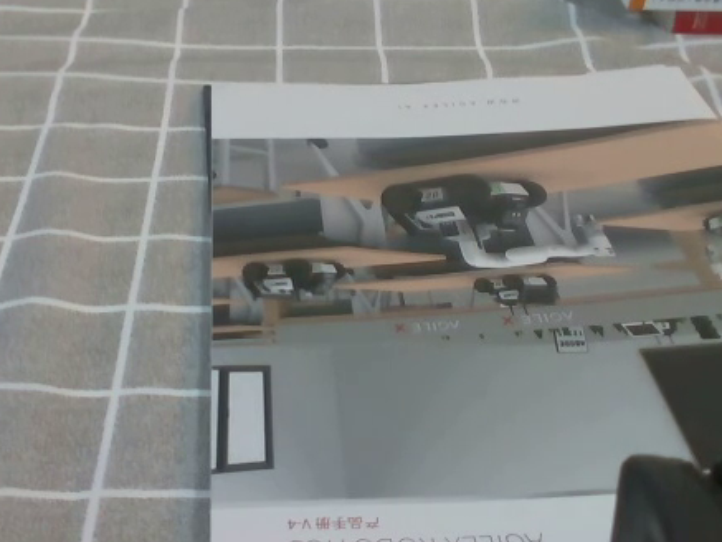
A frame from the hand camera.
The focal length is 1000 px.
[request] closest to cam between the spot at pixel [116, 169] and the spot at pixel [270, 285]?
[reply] the spot at pixel [270, 285]
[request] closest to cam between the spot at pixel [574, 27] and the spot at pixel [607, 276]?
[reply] the spot at pixel [607, 276]
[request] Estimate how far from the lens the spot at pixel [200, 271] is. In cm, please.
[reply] 34.5 cm
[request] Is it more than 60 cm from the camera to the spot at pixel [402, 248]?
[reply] no
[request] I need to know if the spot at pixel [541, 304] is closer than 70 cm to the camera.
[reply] yes
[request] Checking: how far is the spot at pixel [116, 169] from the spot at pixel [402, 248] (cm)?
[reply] 12.4 cm
